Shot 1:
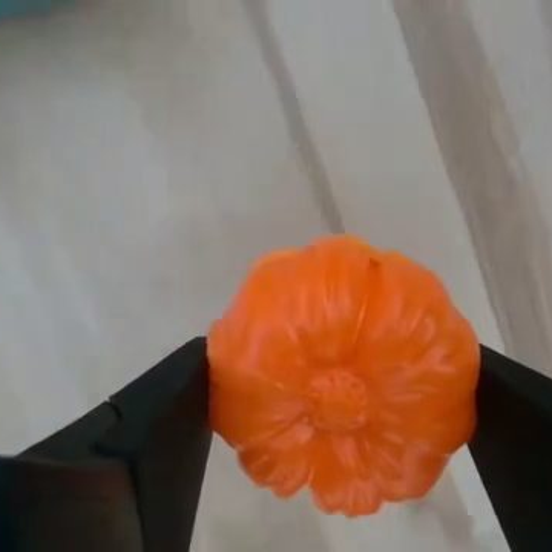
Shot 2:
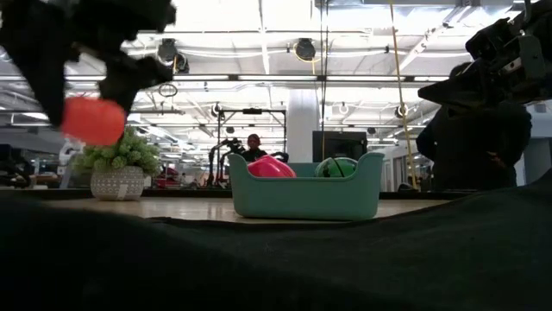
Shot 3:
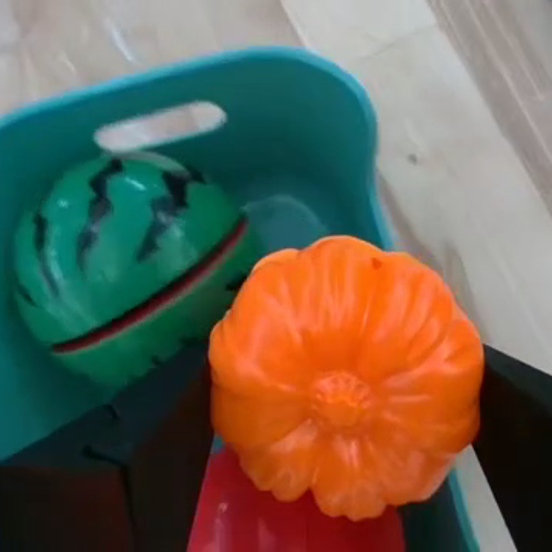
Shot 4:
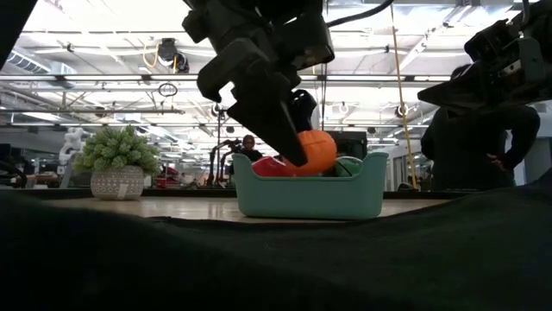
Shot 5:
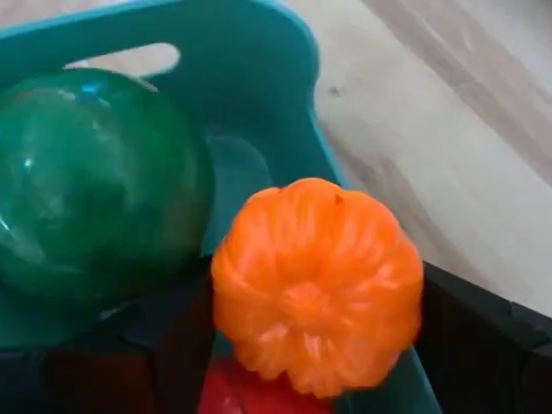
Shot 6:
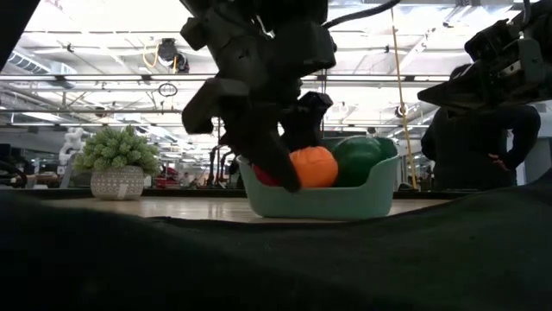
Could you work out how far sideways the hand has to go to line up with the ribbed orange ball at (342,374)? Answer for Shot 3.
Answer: left by 0.1 inches
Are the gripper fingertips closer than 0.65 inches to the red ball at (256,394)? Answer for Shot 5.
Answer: no
